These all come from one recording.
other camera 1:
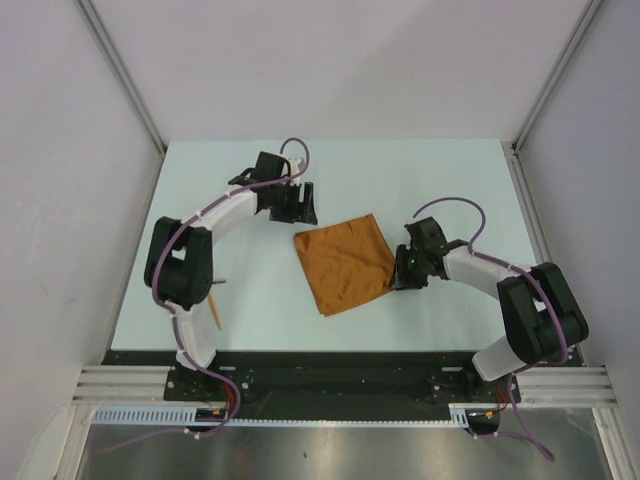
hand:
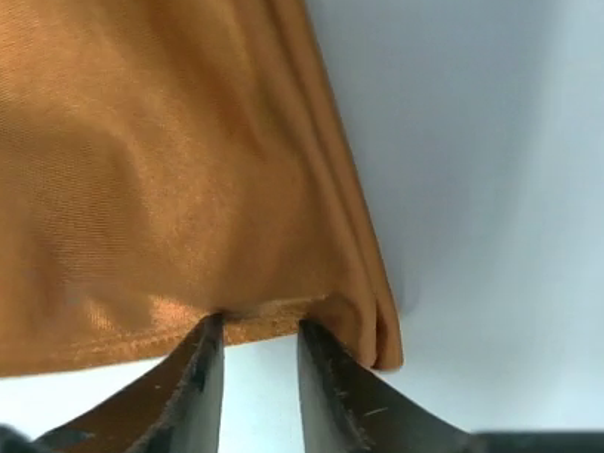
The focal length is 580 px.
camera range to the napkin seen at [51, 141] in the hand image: 14.9 cm.
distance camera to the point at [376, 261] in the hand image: 13.8 cm.
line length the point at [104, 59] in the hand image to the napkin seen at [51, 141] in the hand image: 3.1 cm.
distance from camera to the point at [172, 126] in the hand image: 13.5 cm.
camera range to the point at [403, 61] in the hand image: 12.3 cm.
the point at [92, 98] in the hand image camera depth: 13.8 cm.
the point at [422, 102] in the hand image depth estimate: 12.6 cm.
